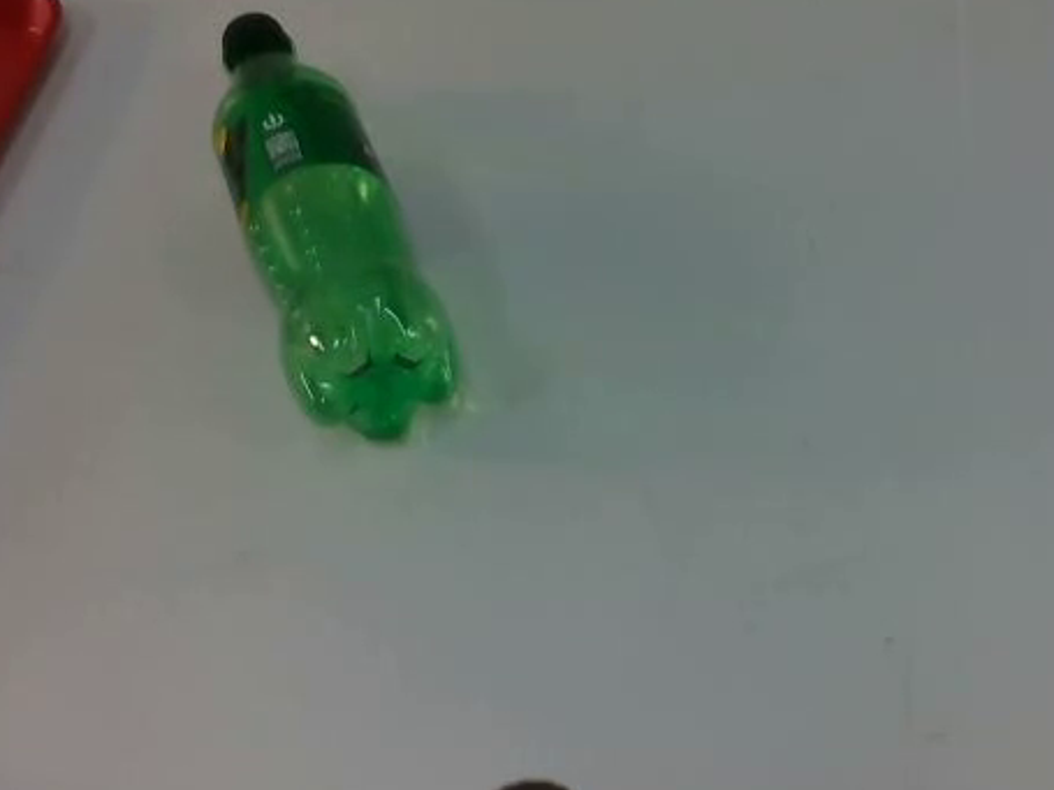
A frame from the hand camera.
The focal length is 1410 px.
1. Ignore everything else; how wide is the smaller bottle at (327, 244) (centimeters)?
5.9 centimeters
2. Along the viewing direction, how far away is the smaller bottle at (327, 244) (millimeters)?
521 millimeters
